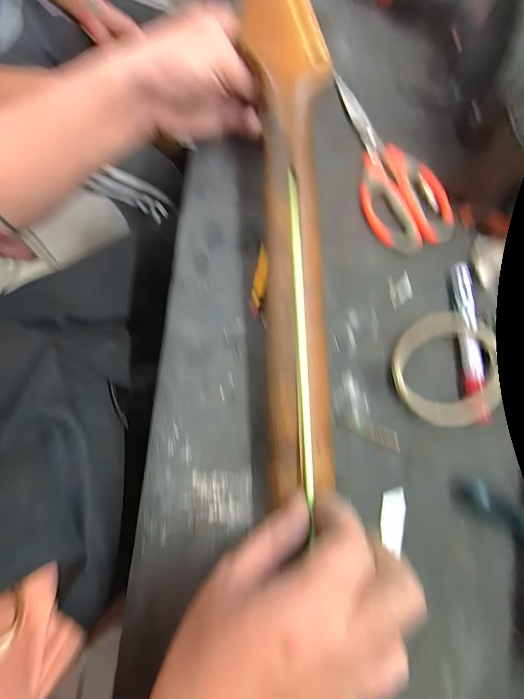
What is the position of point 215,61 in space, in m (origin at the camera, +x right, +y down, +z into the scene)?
(-0.038, -0.235, 0.265)

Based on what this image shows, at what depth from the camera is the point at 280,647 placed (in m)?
0.15

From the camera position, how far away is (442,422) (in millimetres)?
269

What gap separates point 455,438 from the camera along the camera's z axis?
0.900 feet

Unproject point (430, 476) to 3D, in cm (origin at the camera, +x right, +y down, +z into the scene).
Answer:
(14.5, 10.9, 28.0)

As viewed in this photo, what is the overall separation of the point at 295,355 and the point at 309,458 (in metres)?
0.07

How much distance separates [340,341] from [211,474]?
0.529 ft

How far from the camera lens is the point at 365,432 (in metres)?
0.28

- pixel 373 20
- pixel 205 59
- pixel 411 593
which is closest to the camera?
pixel 411 593

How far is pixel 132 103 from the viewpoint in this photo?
286mm

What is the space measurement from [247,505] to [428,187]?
0.35m

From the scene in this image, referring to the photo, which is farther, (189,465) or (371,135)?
(371,135)

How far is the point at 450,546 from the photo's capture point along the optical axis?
0.894ft

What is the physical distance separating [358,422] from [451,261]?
18.0 centimetres

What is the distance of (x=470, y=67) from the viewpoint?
305mm

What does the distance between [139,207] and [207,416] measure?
546 mm

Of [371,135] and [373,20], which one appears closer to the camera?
[371,135]

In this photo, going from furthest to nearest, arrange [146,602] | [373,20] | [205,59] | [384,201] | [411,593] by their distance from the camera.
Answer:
[373,20] → [384,201] → [205,59] → [146,602] → [411,593]

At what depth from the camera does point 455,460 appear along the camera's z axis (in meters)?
0.28

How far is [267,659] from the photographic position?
0.15m

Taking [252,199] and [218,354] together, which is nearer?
[218,354]

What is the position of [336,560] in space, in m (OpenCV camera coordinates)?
(0.040, 0.113, 0.174)

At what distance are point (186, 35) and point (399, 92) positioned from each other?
0.24 metres
